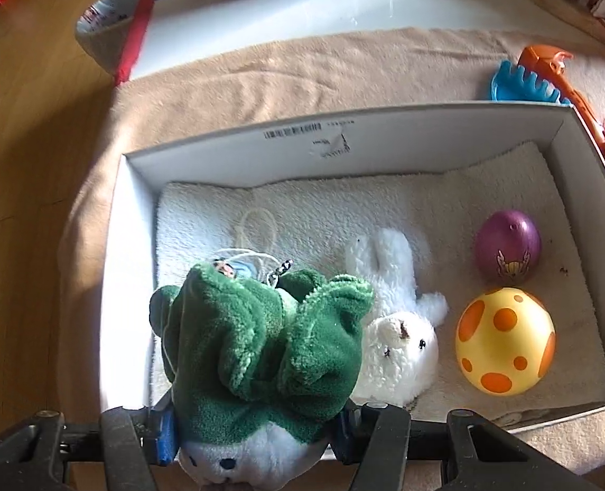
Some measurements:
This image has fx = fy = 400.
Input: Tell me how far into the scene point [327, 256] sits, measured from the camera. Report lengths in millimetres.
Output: The camera is 281 mm from point [327, 256].
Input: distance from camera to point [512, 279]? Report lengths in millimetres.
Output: 232 mm from the camera.
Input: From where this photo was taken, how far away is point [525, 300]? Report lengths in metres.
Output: Somewhere near 0.196 m.
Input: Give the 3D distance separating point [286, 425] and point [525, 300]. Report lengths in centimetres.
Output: Roughly 16.4 cm in a straight line.
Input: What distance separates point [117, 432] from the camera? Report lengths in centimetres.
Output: Roughly 7.6 cm from the viewpoint.
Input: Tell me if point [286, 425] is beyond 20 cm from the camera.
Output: no
